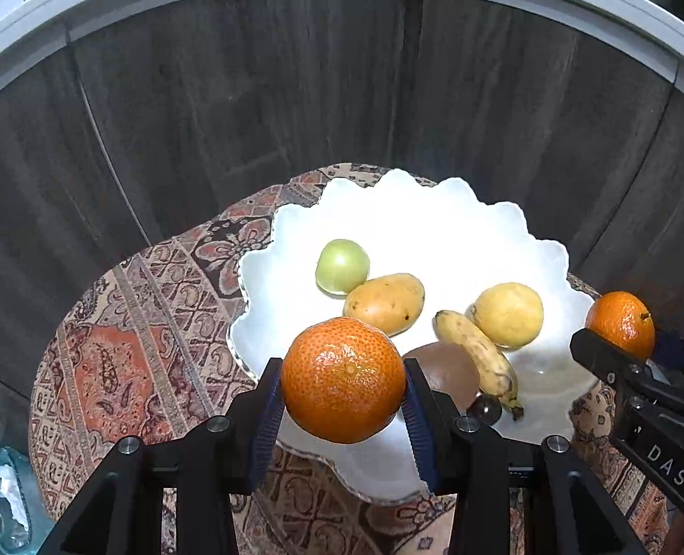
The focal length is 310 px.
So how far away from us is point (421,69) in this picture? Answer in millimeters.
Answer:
388 mm or so.
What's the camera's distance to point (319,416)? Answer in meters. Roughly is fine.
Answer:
I'd say 0.09 m.
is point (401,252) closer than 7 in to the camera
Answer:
nope
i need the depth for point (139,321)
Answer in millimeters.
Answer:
Estimated at 259 mm.
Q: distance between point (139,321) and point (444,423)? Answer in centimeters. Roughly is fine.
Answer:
29 cm or so.
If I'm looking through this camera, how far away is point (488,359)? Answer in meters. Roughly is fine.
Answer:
0.21 m from the camera.
